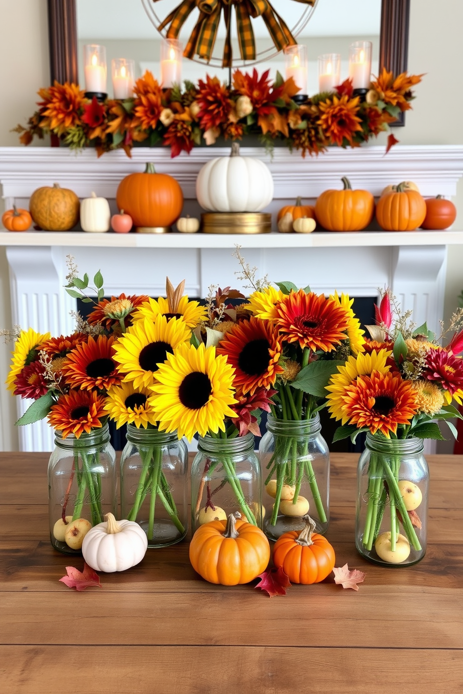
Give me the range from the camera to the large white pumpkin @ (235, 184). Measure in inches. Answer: 81.9 inches.
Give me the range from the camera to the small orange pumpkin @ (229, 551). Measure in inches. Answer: 47.7 inches.
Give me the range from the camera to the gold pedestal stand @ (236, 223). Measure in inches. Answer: 83.8 inches.
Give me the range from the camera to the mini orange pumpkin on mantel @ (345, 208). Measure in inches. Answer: 83.5 inches.
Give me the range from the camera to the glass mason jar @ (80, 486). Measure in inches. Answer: 50.1 inches.
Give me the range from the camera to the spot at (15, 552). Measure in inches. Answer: 50.9 inches.
